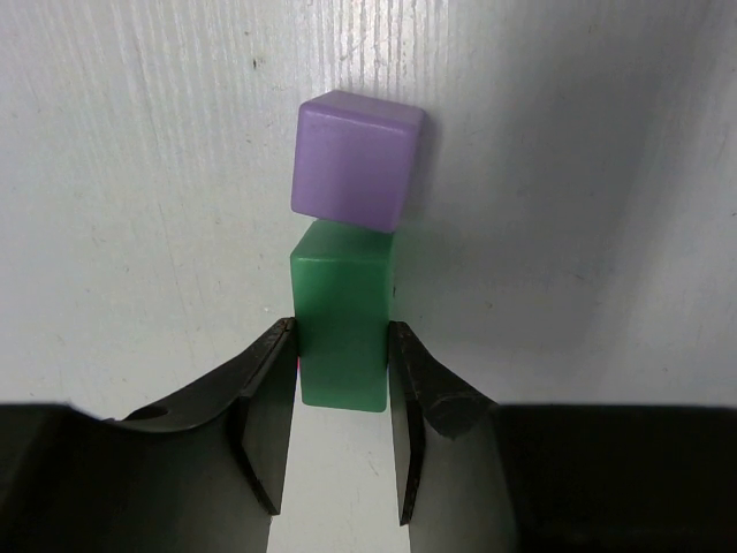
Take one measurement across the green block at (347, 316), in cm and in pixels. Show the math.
Physical size ≈ 2.8 cm
Endpoints: (296, 316), (388, 316)
Size in the image = 388 − 296 = 92 px
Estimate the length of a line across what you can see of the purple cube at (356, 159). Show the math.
Physical size ≈ 3.0 cm
Endpoints: (296, 147), (410, 171)
Size in the image = √((410 − 296)² + (171 − 147)²) = 116 px
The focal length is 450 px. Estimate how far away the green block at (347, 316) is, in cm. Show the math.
Depth = focal length × physical size ÷ size in the image = 450 × 2.8 ÷ 92 = 13.7 cm
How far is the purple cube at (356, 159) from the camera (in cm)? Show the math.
Depth = focal length × physical size ÷ size in the image = 450 × 3.0 ÷ 116 = 11.6 cm
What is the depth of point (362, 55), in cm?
13.1
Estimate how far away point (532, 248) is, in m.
0.15
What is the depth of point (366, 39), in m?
0.13
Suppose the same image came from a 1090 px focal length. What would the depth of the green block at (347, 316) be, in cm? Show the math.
Depth = focal length × physical size ÷ size in the image = 1090 × 2.8 ÷ 92 = 33.2 cm
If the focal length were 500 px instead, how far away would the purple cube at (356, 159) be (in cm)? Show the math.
Depth = focal length × physical size ÷ size in the image = 500 × 3.0 ÷ 116 = 12.9 cm
